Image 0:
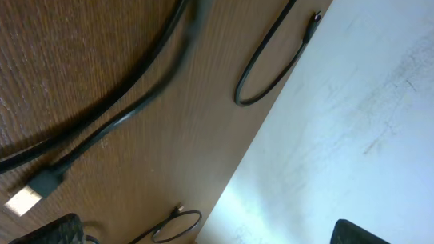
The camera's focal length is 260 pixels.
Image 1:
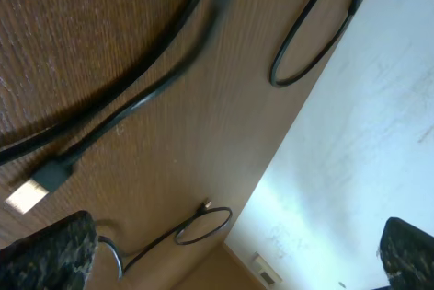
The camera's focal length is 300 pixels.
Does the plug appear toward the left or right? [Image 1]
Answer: left
